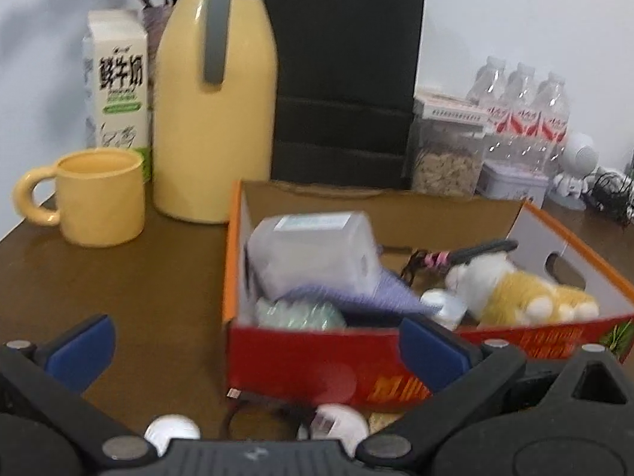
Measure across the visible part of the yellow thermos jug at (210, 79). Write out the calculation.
Physical span ≈ 13.0 cm
Edges: (156, 76), (276, 83)
Span in pixels = √((276 − 156)² + (83 − 76)²) = 120 px
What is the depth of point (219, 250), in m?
0.445
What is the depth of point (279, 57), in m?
0.575
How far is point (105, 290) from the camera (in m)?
0.365
